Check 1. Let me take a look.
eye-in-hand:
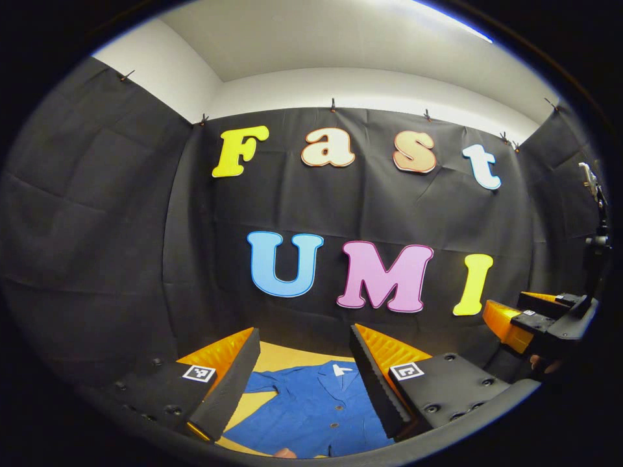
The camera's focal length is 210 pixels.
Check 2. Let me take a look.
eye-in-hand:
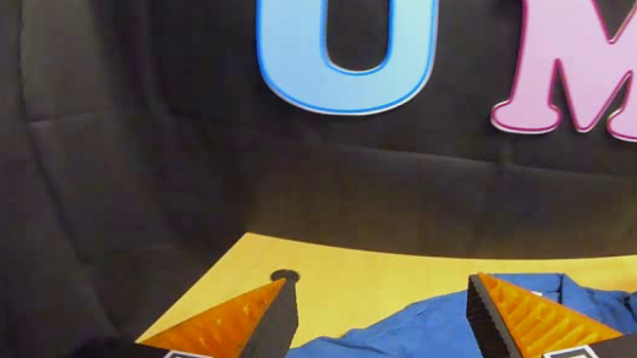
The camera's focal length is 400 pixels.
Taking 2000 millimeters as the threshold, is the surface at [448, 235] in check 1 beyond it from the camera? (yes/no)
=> no
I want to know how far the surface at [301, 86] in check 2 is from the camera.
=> around 636 millimeters
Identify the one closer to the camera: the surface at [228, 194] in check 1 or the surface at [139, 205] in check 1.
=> the surface at [139, 205] in check 1
